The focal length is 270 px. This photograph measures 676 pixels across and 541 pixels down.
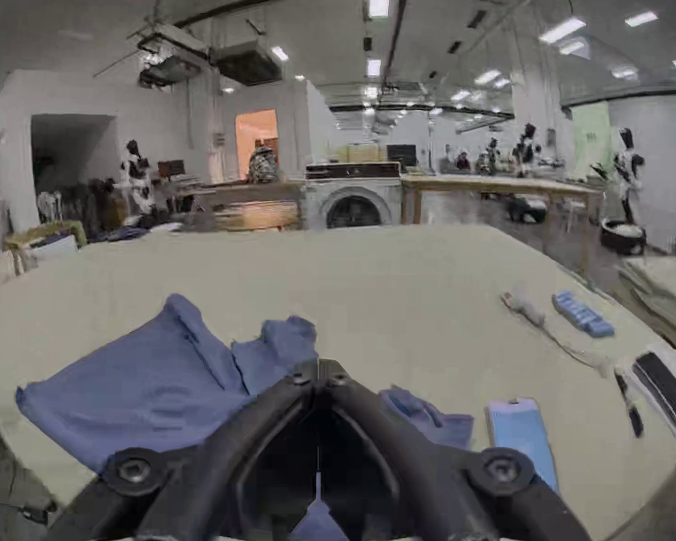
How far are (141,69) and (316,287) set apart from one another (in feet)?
22.43

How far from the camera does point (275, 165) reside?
176.8cm

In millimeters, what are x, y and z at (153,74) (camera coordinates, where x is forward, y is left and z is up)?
(3707, 3953, 4189)

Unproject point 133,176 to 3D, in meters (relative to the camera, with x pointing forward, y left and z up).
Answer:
(3.015, 3.057, 1.358)

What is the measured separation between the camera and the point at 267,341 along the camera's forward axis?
0.42 m

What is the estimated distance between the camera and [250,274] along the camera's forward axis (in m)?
0.71

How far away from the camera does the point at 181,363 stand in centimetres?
36.2

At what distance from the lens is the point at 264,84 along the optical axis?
17.691 feet

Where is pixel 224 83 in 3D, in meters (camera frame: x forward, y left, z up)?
(5.372, 2.922, 4.876)

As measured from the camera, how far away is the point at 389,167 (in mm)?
1499

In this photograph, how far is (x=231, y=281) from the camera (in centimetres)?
66.5

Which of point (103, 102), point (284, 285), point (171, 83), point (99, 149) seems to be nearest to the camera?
point (284, 285)

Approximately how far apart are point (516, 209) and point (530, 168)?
691 mm

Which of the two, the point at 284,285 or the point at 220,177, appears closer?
the point at 284,285

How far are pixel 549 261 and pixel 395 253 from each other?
51.8cm

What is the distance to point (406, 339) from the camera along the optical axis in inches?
17.07

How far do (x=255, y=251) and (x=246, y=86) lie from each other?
6.79 metres

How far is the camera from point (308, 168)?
153.9 centimetres

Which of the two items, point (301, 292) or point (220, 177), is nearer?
point (301, 292)

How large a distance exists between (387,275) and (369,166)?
1043mm

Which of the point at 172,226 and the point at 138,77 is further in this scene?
the point at 138,77

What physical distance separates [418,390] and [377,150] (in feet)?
26.65

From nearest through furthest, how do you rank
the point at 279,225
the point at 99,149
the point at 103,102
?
the point at 279,225 < the point at 103,102 < the point at 99,149
